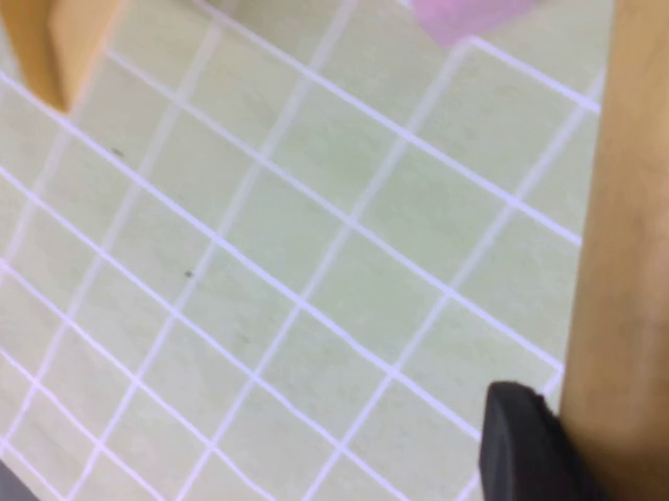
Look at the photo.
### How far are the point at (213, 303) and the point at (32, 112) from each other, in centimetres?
Approx. 13.2 cm

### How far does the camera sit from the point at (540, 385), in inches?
Approx. 9.1 in

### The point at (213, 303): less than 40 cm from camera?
Yep

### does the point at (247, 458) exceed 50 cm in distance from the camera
Nope

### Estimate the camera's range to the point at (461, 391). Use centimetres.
Approx. 24.1 cm

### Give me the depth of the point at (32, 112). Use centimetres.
Approx. 30.7 cm

